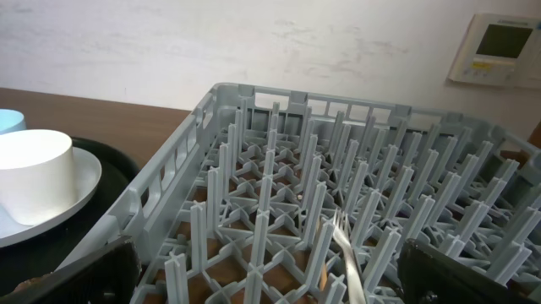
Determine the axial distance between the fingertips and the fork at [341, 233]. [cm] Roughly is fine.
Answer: 17 cm.
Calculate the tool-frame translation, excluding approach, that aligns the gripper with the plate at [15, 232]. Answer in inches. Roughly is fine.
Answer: 10 in left, 5 in down.
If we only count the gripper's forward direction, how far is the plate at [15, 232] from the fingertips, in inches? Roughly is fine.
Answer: 6 in.
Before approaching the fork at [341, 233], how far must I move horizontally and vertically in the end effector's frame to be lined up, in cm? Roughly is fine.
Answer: 8 cm right, 14 cm down.
